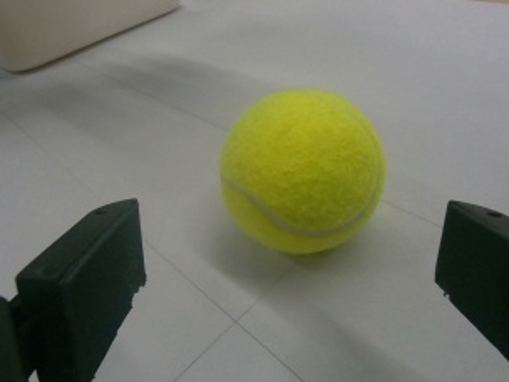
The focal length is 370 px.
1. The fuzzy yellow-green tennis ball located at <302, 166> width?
Somewhere near 6.0 centimetres.
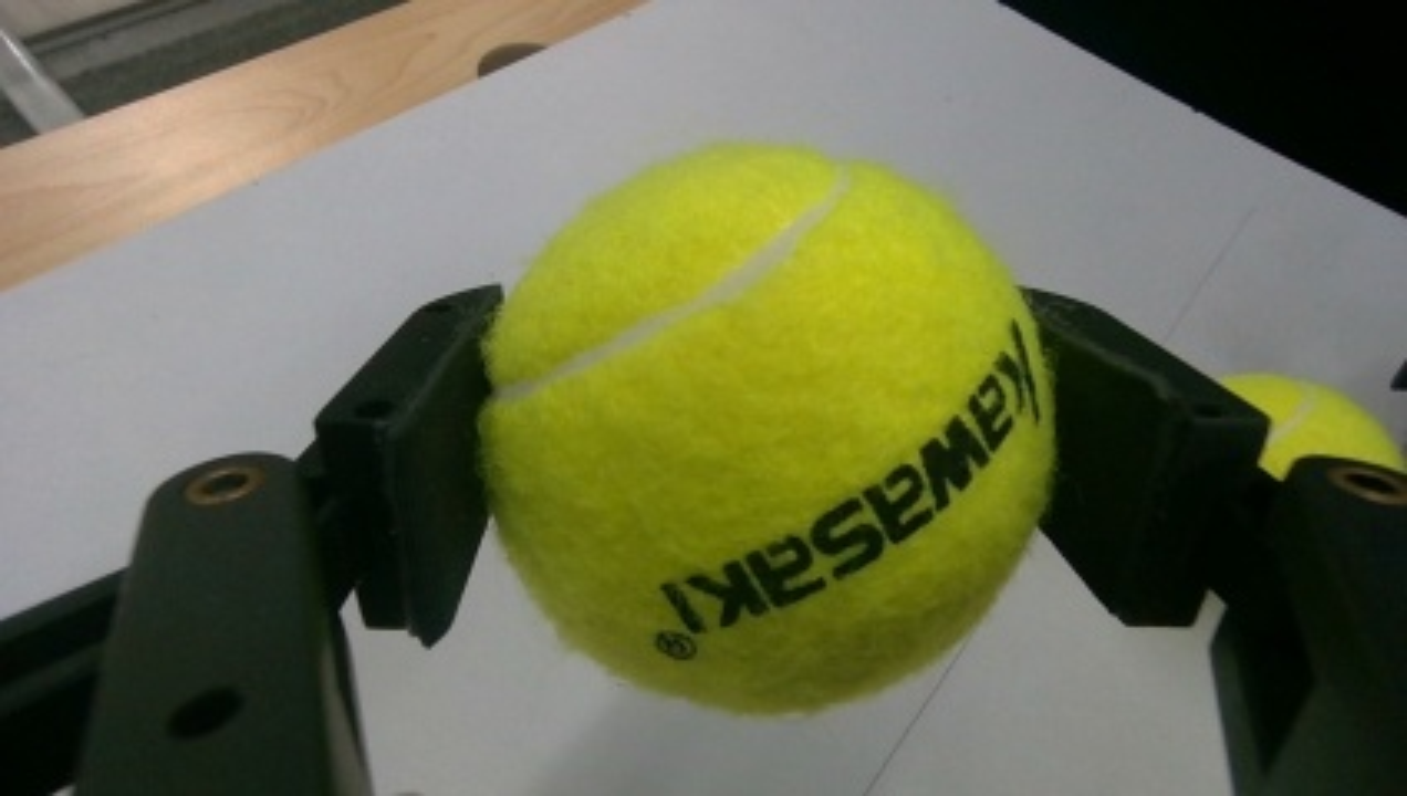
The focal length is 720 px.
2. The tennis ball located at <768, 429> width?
Somewhere near 6.9 centimetres.
